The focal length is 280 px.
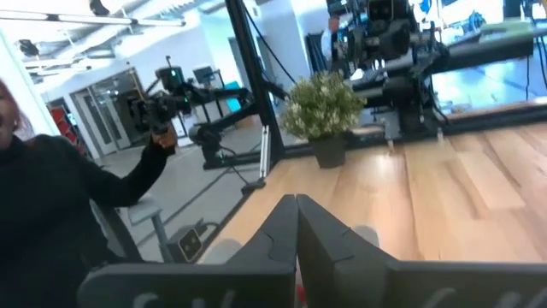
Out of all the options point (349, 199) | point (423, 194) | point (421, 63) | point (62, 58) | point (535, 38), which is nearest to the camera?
point (423, 194)

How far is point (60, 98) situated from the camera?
178.04 inches

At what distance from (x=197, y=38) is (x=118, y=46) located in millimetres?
1294

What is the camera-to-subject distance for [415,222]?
39.1 cm

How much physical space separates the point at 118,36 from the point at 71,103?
1361mm

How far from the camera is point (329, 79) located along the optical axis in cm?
57.8

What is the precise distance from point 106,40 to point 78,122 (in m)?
1.440

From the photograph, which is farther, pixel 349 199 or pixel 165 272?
pixel 349 199

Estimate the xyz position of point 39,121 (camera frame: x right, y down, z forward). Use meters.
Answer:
(-1.914, -0.275, 2.263)

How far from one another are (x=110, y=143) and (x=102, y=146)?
0.499 ft

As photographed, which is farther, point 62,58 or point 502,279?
point 62,58

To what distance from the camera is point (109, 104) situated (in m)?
4.639

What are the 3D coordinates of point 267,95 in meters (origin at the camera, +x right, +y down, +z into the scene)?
(-0.012, -0.161, 0.745)

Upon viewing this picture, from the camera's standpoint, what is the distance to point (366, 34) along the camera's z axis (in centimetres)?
52.7

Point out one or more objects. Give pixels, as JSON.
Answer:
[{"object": "person", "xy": [51, 197]}]

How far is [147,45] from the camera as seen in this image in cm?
457.4

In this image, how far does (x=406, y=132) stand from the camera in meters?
0.677

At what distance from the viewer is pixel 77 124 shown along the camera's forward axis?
4620 mm
